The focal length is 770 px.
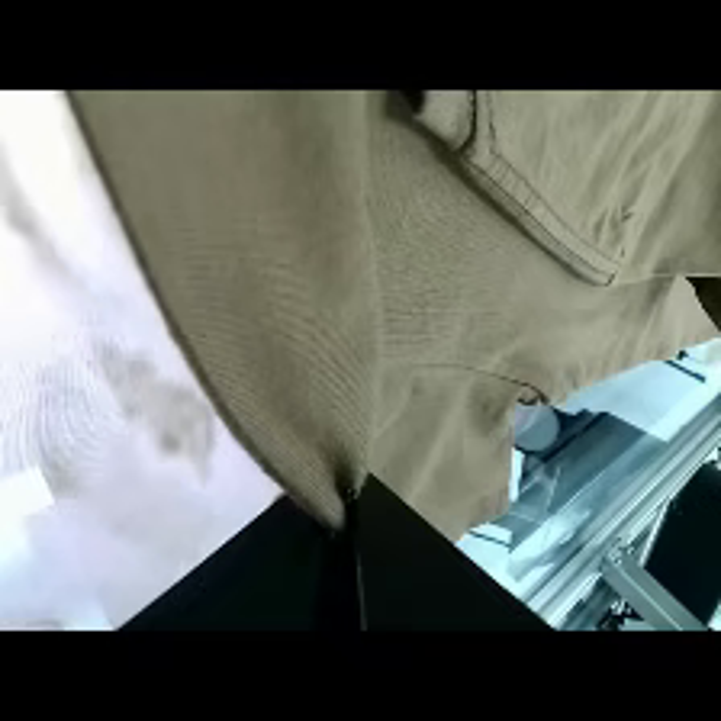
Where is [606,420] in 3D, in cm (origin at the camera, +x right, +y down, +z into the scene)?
(18.9, 3.3, 53.9)

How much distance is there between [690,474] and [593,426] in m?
0.235

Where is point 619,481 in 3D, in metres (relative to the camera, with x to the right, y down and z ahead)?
(0.222, 0.085, 0.605)

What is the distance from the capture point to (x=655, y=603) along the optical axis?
551 millimetres

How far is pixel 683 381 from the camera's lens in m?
0.634

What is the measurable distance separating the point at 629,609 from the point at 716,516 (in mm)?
124

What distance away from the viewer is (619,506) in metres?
0.641

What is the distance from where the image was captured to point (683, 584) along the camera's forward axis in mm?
715

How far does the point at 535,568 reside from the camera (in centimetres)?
53.1

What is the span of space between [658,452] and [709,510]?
2.71 inches

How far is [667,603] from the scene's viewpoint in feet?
1.852

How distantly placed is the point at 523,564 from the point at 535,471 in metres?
0.070

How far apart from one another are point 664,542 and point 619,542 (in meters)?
0.134

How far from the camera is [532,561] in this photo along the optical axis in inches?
20.50

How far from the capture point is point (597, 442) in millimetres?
534

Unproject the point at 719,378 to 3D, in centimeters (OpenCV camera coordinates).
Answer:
(34.6, 0.5, 69.8)

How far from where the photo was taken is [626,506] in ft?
2.122
